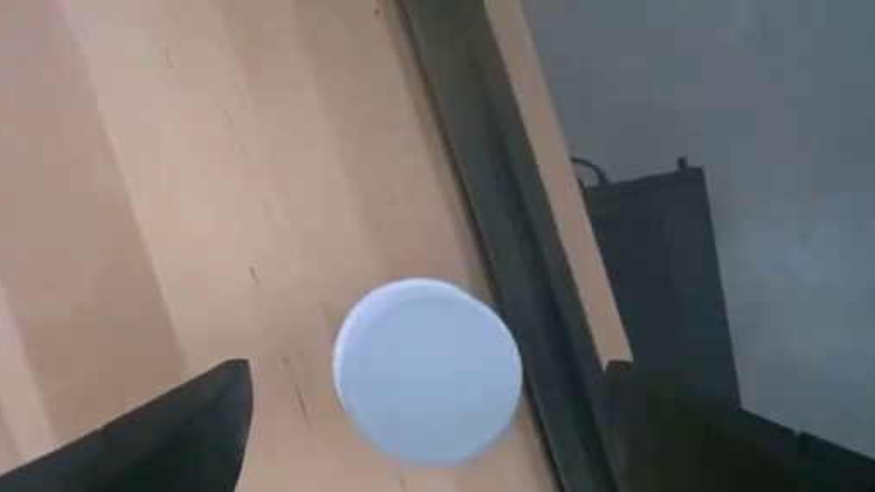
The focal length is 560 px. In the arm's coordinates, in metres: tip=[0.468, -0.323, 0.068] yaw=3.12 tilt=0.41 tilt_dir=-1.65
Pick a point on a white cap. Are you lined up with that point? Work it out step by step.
White cap: at (428, 372)
Spot straight below the gripper: (428, 402)
Offset right in the image: about 0.000 m
Offset up in the image: about 0.006 m
Image right, in the arm's axes = (cos(yaw), sin(yaw)) = (cos(3.12), sin(3.12)) = (-1.000, 0.022)
Image up, in the arm's axes = (-sin(yaw), cos(yaw)) = (-0.022, -1.000)
Move = offset right * image right + offset up * image up = 0.000 * (-1.000, 0.022) + 0.006 * (-0.022, -1.000) = (0.000, -0.006) m
Target = tip + move = (0.468, -0.323) + (0.000, -0.006) = (0.468, -0.329) m
Distance to move = sqrt(0.000^2 + (-0.006)^2) = 0.006 m
Lined up (within 0.02 m)? 0.006 < 0.02, so yes
